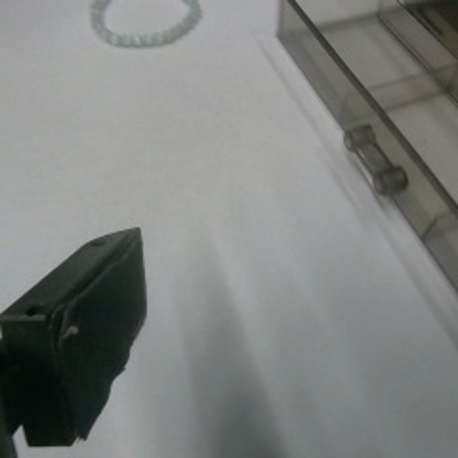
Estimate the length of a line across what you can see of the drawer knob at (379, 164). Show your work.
Actual size ≈ 3.4 cm
Opposite edges: (355, 126), (397, 192)
Size in pixels = √((397 − 355)² + (192 − 126)²) = 78 px
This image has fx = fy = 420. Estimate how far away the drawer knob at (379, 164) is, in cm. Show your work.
Depth = focal length × actual size / size in pixels = 420 × 3.4 / 78 = 18.3 cm
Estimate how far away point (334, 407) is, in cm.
13.6
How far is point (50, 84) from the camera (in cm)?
20.9
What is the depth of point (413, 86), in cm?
22.2
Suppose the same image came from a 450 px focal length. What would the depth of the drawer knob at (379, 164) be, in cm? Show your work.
Depth = focal length × actual size / size in pixels = 450 × 3.4 / 78 = 19.6 cm
